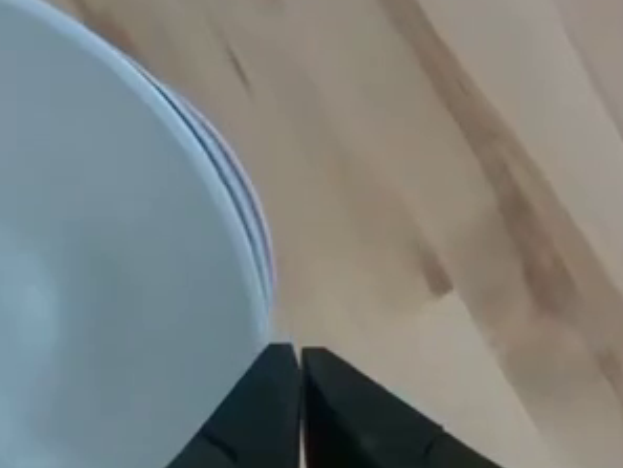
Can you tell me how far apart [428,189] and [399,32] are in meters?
0.065

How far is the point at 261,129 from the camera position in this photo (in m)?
0.286

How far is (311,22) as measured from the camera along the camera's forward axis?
0.929 ft

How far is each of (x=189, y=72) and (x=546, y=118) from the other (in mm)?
148

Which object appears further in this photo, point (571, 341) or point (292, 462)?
point (571, 341)

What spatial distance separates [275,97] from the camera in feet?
0.935

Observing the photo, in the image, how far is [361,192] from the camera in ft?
0.949

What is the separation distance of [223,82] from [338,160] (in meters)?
0.058

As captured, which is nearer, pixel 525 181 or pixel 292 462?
pixel 292 462

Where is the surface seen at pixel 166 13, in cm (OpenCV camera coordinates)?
(-6.0, -9.1, 28.1)

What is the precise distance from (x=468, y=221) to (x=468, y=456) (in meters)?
0.228

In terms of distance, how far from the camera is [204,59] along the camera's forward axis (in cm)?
28.3

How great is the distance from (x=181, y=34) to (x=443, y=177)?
4.87 inches

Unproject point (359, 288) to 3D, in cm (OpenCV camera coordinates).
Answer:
(2.0, 2.3, 29.3)

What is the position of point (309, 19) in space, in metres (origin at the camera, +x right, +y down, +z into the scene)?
(-0.002, -0.087, 0.283)

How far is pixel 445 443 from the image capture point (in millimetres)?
74

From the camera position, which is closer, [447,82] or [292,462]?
[292,462]

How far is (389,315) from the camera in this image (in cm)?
29.4

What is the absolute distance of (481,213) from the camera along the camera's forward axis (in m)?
0.292

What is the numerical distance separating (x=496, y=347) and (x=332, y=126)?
116 millimetres

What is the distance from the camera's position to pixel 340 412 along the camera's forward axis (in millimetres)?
82
